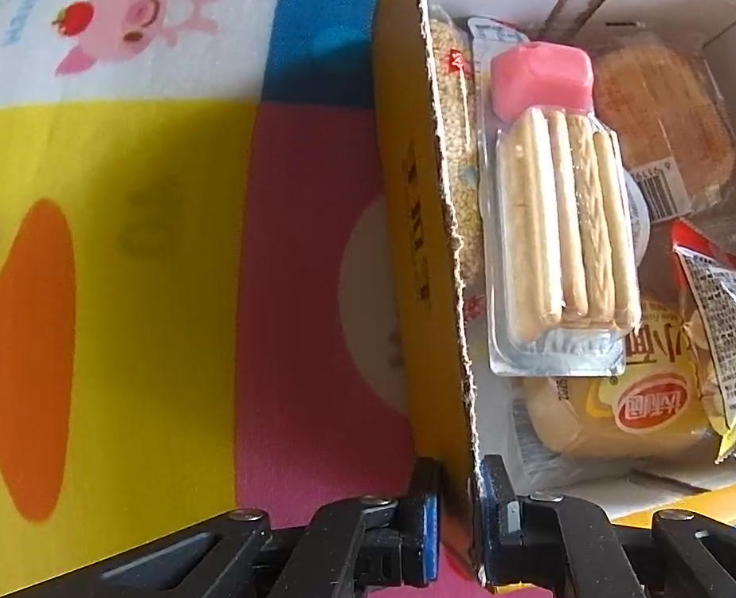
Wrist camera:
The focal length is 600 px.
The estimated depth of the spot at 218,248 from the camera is 200 mm.
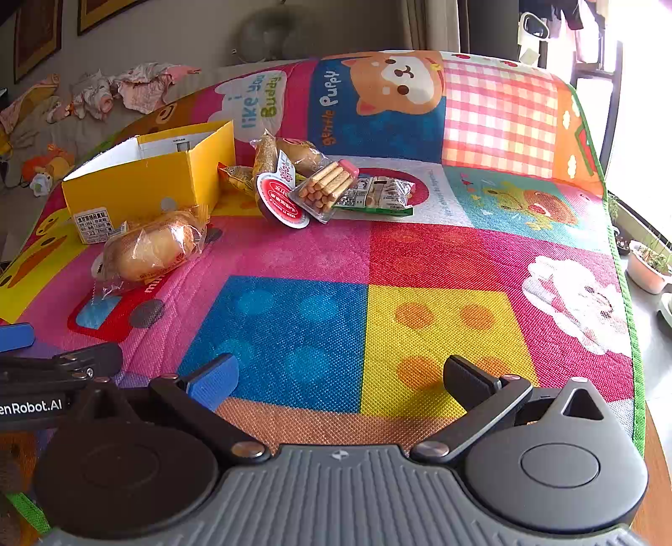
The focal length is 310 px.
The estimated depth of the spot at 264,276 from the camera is 215 mm.
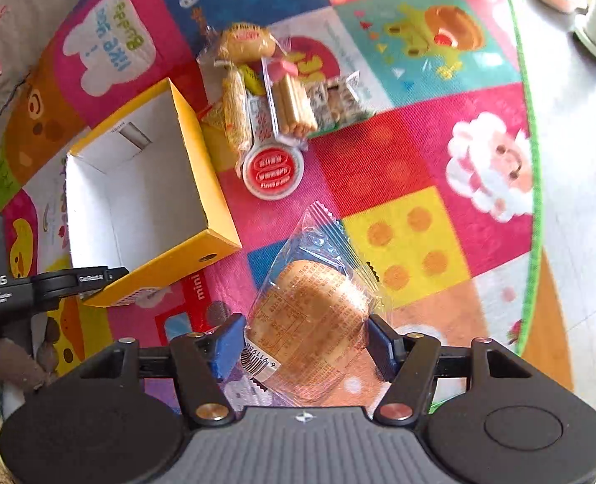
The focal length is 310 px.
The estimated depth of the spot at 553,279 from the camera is 249 mm.
